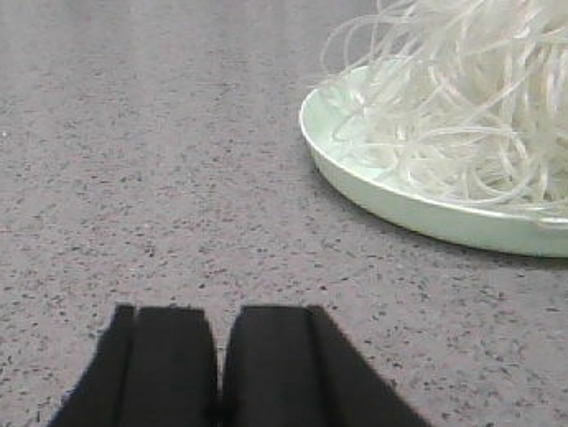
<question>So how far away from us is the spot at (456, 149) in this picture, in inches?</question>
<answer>Looks like 12.6 in.</answer>
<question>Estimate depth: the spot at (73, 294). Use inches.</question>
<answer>Its depth is about 10.6 in.</answer>
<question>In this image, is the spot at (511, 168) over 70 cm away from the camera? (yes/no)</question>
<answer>No.</answer>
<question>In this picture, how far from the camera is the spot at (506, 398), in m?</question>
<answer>It's about 0.230 m away.</answer>
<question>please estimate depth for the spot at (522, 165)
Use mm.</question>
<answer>Close to 303 mm.</answer>
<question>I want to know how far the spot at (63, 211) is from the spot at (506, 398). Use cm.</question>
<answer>About 18.2 cm apart.</answer>
